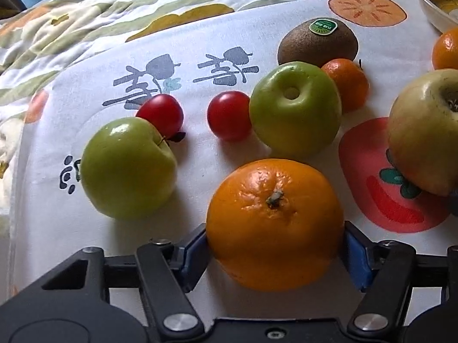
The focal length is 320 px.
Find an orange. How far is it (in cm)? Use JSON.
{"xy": [275, 216], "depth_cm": 11.4}
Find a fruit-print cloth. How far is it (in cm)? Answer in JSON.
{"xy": [210, 56], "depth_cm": 26.5}
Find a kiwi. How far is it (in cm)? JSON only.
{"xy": [318, 41], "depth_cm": 21.5}
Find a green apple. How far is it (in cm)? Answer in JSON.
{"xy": [129, 166], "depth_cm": 14.7}
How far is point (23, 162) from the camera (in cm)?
19.4
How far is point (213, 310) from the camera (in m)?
0.143
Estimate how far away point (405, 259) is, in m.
0.088
